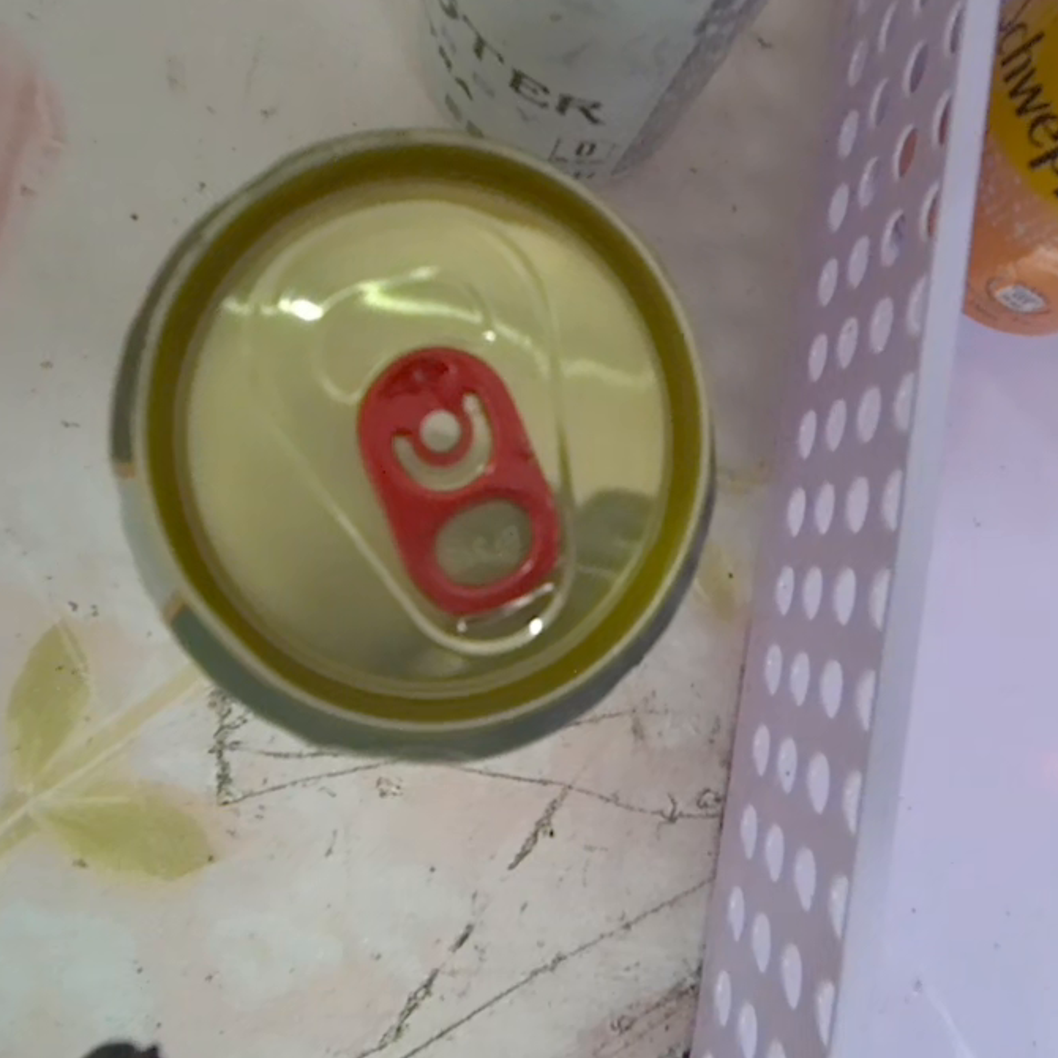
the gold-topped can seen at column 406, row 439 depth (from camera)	10 centimetres
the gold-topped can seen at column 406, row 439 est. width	6 centimetres
